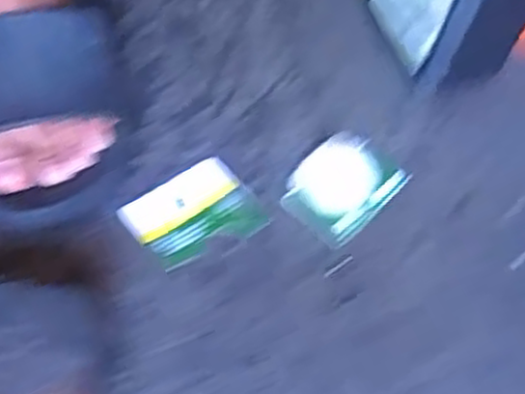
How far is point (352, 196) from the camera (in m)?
0.52
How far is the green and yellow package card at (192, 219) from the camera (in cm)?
50.0
